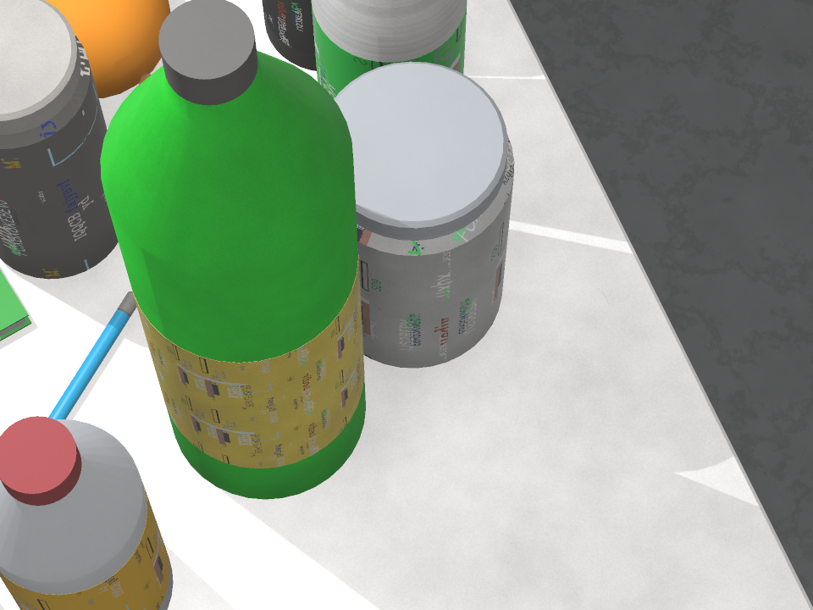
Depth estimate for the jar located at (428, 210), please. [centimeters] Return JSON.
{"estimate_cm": 80}
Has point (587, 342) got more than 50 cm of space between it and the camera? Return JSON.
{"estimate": true}
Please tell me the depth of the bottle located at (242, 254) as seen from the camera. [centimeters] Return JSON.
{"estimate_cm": 69}
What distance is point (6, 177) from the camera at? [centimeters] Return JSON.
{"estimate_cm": 85}
